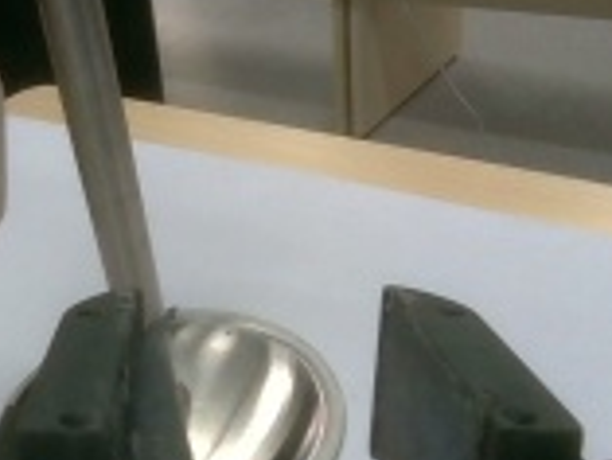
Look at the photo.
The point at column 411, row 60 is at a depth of one hundred ninety-eight centimetres.
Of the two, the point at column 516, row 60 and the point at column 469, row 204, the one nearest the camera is the point at column 469, row 204.
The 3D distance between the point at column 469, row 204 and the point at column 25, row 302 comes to twenty-six centimetres.
